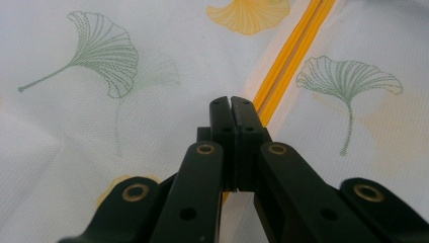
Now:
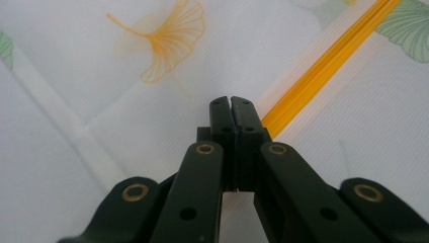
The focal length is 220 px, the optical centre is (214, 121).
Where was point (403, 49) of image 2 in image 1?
out of view
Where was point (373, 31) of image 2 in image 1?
out of view
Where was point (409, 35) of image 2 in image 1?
out of view
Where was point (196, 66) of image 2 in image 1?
out of view
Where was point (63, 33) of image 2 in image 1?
out of view
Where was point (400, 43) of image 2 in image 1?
out of view
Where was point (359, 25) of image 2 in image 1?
out of view
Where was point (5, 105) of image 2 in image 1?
out of view
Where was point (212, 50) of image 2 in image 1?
out of view
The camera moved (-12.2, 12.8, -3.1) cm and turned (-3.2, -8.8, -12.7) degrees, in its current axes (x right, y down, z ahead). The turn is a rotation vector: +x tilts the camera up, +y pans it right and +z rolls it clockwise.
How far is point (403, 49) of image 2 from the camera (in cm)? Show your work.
In image 1: out of view, so can't triangulate
Depth by eye: about 12.2 cm
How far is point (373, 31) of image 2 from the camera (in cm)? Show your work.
In image 1: out of view, so can't triangulate
Depth by eye: about 12.5 cm
